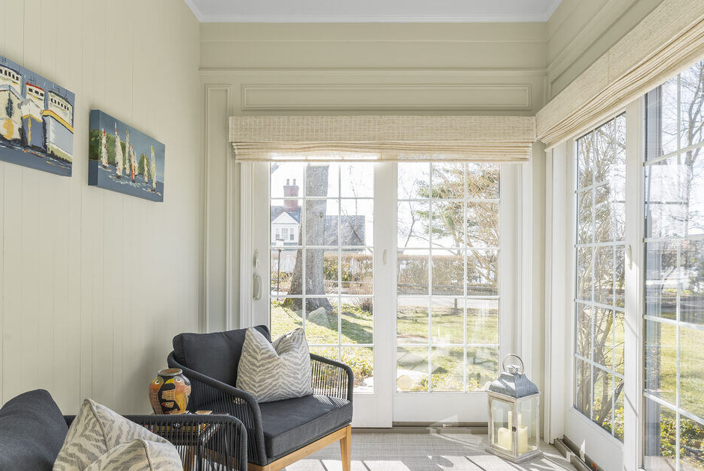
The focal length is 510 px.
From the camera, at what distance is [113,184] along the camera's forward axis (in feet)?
7.60

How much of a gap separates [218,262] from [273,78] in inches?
51.1

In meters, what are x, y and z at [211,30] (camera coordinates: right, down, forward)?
(-0.94, -1.38, 3.51)

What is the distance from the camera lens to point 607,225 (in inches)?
103

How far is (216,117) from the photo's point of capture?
3510 millimetres

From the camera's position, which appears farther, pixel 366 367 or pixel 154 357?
pixel 366 367

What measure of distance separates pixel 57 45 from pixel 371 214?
6.76 feet

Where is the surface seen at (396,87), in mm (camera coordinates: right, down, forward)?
(302, -993, 3429)

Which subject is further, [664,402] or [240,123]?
[240,123]

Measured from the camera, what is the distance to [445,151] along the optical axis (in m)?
3.37

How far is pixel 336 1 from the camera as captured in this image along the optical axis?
10.6 feet

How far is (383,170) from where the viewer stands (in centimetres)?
349

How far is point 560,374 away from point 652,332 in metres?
1.17

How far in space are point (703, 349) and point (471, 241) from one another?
1798mm

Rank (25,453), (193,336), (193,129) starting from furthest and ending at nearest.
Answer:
(193,129) → (193,336) → (25,453)

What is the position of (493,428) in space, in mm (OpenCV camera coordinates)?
(849, 1158, 2958)

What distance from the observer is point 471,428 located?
11.1ft

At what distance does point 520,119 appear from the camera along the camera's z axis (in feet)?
10.8

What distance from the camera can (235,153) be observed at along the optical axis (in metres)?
3.46

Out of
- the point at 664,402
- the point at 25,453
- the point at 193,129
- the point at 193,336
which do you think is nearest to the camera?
the point at 25,453

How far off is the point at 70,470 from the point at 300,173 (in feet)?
8.43

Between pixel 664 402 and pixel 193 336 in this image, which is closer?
pixel 664 402

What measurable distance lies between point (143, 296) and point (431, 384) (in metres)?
1.96
